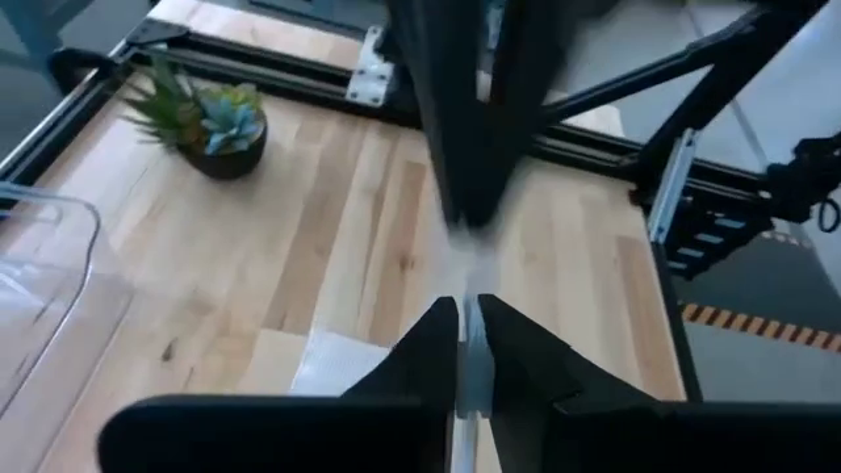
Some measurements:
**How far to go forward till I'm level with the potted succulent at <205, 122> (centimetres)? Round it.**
33 centimetres

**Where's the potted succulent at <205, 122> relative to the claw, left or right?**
Left

